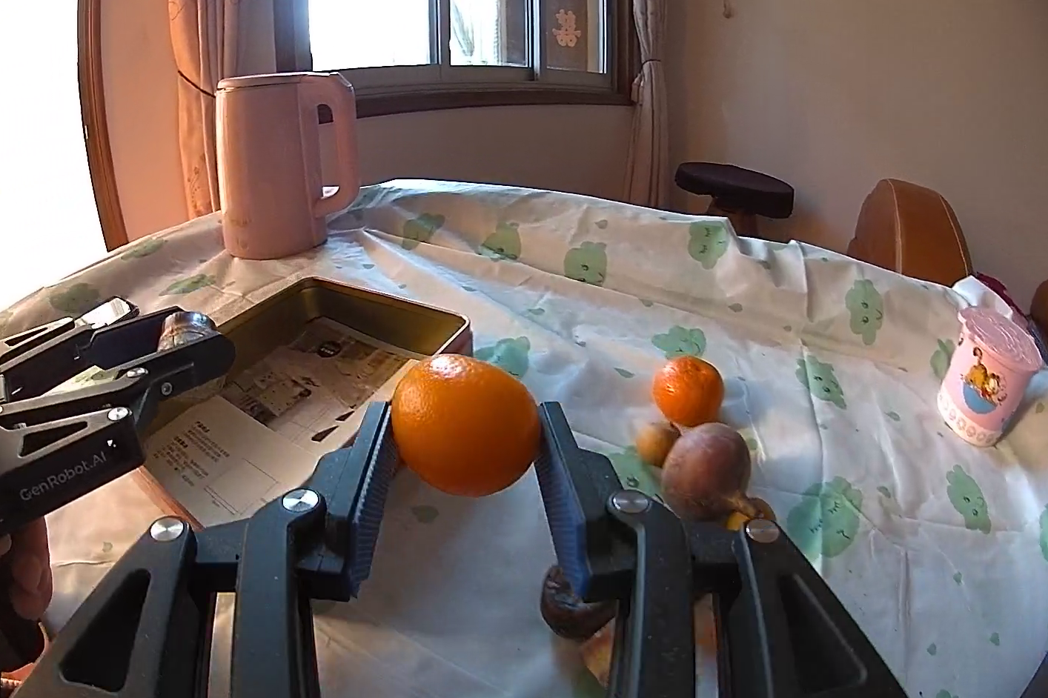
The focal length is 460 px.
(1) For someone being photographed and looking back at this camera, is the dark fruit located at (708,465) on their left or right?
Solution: Left
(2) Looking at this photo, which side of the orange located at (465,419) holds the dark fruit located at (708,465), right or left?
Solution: Right
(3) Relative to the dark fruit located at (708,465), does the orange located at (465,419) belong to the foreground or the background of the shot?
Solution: The foreground
